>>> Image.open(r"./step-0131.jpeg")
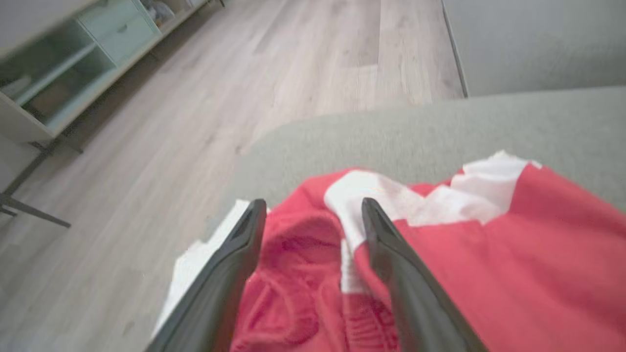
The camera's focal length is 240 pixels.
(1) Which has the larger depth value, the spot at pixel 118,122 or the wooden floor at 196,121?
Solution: The spot at pixel 118,122.
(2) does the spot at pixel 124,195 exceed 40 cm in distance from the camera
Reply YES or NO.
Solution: YES.
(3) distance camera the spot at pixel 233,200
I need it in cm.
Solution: Around 24.6 cm.
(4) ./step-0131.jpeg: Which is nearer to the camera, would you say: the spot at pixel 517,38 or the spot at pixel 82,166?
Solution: The spot at pixel 517,38.
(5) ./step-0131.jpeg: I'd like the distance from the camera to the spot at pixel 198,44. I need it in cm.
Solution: Around 175.1 cm.
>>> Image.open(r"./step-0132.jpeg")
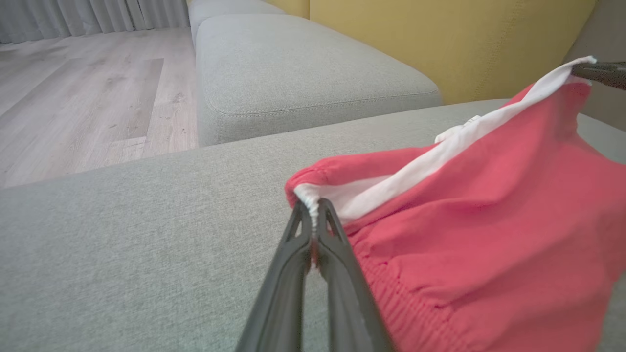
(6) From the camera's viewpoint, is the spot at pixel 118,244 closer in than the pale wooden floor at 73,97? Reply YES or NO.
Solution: YES.
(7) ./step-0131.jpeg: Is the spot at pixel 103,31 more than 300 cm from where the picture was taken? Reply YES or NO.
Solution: NO.
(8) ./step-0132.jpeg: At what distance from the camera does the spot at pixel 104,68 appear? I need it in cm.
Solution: Around 158.9 cm.
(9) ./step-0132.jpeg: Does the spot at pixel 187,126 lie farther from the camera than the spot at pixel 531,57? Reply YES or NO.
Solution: YES.
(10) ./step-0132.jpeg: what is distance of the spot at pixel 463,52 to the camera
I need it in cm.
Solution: Around 56.8 cm.
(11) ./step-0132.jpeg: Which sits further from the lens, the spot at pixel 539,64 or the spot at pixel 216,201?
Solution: The spot at pixel 539,64.
